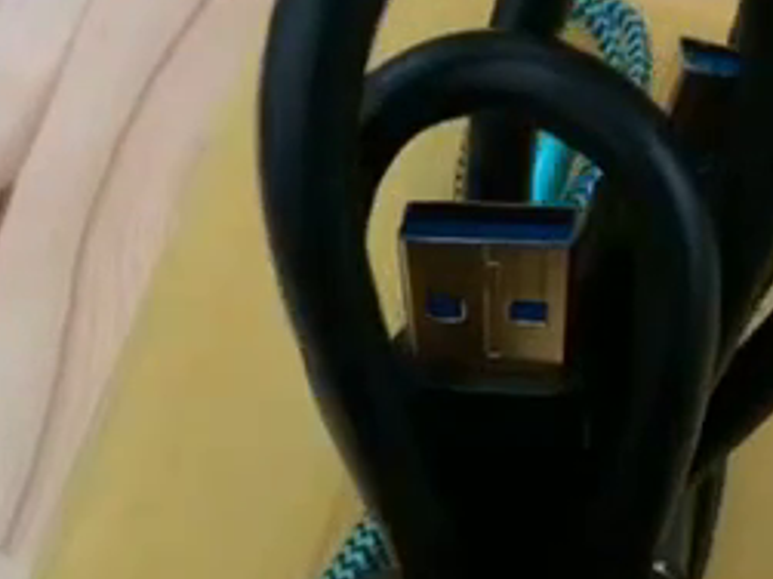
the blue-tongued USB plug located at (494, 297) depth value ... 0.08 metres.
